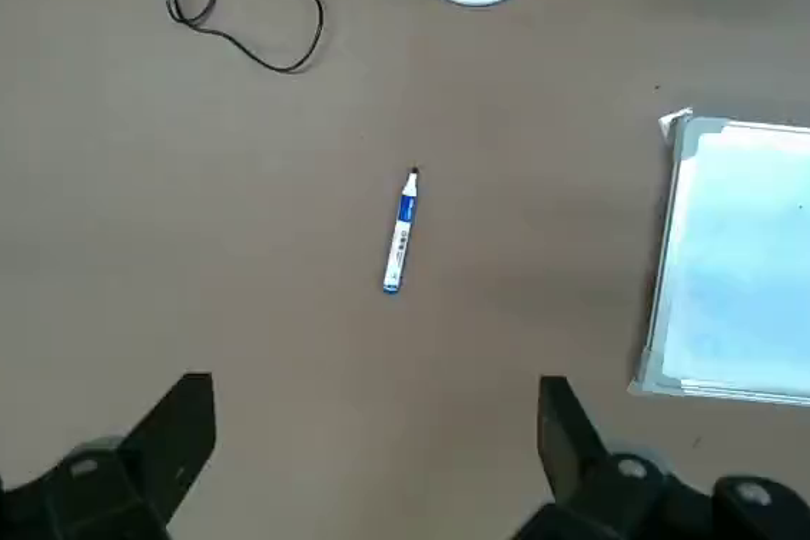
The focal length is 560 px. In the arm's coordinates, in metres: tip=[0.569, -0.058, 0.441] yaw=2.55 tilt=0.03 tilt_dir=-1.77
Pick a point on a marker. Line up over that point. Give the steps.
Marker: at (399, 231)
Going straight down, the gripper lands at: (413, 212)
Error right in the picture ≈ -0.014 m
Error up in the picture ≈ -0.018 m
Picture right, in the arm's axes = (cos(yaw), sin(yaw)) = (cos(2.55), sin(2.55)) = (-0.830, 0.558)
Picture up, in the arm's axes = (-sin(yaw), cos(yaw)) = (-0.558, -0.830)
Move = error right × picture right + error up × picture up = -0.014 × (-0.830, 0.558) + (-0.018) × (-0.558, -0.830) = (0.022, 0.007) m
Goal = tip + move = (0.569, -0.058) + (0.022, 0.007) = (0.591, -0.051) m
Distance to move = √(0.022² + 0.007²) = 0.023 m
Already lined up (within 0.02 m)? 0.023 ≥ 0.02, so no
